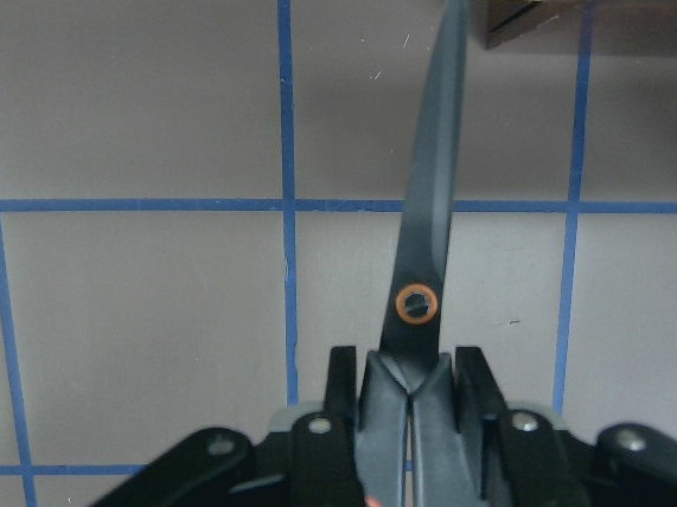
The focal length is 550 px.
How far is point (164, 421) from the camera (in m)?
0.49
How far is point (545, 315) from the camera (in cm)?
49.0
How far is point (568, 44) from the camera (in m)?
0.45
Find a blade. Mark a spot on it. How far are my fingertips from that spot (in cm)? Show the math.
Where the fingertips would meet: pixel (404, 420), depth ≈ 16.0 cm
Blade: pixel (410, 344), depth ≈ 14.5 cm
Forward = object depth - fingertip depth = 14.5 - 16.0 = -1.5 cm
Right of the fingertips ≈ 0.0 cm
Down from the fingertips ≈ -2.6 cm
Straight-line distance = √(forward² + right² + down²) = √((-1.5)² + 0.0² + (-2.6)²) = 3.0 cm
